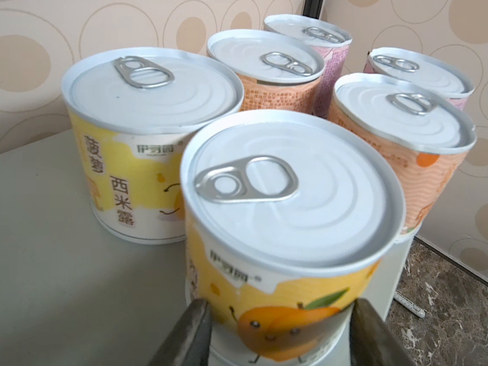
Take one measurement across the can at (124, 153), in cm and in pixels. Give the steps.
Actual span ≈ 8.8 cm
Endpoints: (97, 219), (169, 49)
Span in pixels = sqrt((169 - 97)^2 + (219 - 49)^2) = 185 px
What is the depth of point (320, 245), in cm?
8.1
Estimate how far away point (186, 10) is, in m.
0.427
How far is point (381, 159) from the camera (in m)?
0.110
